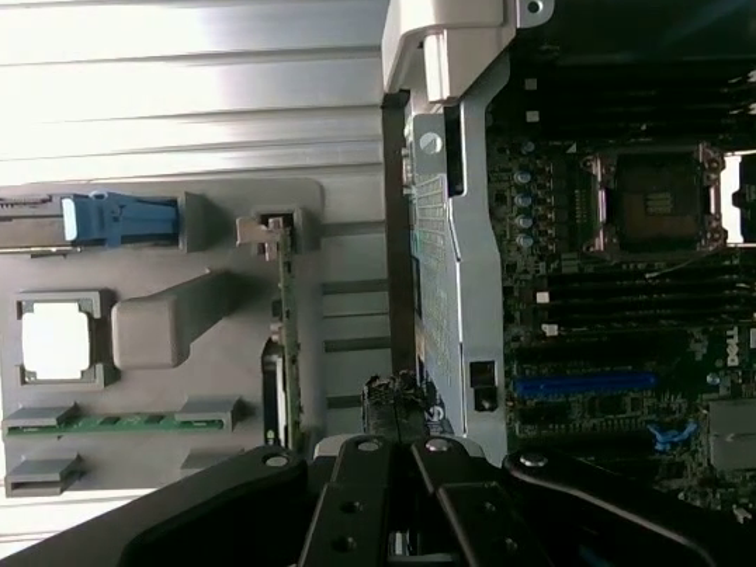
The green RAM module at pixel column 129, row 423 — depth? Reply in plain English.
Estimated at 35.5 cm.
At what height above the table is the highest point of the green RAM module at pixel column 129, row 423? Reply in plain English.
It reaches 3.2 cm.
